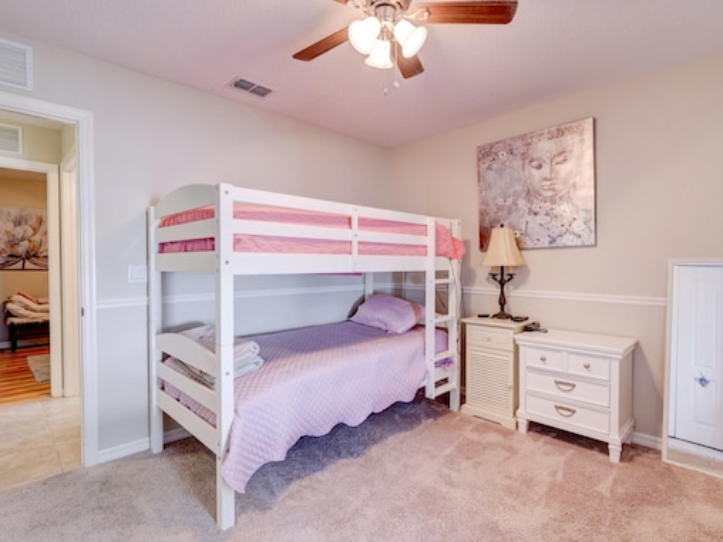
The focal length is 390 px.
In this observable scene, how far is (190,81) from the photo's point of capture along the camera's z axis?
105 inches

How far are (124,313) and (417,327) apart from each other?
6.82 feet

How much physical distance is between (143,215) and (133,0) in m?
1.19

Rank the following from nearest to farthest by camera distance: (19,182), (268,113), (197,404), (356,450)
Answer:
1. (197,404)
2. (356,450)
3. (268,113)
4. (19,182)

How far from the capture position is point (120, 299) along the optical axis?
246 centimetres

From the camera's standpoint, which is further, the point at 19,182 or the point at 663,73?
the point at 19,182

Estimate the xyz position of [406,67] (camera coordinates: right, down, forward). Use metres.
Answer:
(0.23, -1.03, 1.95)

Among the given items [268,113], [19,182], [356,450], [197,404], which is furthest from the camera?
[19,182]

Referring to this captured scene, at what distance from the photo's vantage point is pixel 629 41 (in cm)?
208

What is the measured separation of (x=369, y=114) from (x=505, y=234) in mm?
1466

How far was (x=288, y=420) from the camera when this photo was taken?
1.98 m

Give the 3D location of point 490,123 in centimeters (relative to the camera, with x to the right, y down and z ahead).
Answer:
(109, -124, 322)

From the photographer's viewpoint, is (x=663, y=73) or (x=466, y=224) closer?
(x=663, y=73)

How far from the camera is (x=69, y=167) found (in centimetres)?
334

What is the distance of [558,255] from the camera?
2.86 metres

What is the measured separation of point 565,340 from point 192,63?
2.94 m

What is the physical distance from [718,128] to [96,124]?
369 centimetres

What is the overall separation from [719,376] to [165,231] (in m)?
3.36

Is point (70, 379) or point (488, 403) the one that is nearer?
point (488, 403)

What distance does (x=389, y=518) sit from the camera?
182 centimetres

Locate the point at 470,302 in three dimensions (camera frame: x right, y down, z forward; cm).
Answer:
(98, 28, 342)

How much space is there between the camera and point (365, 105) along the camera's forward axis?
3007 millimetres

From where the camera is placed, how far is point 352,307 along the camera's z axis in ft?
12.3
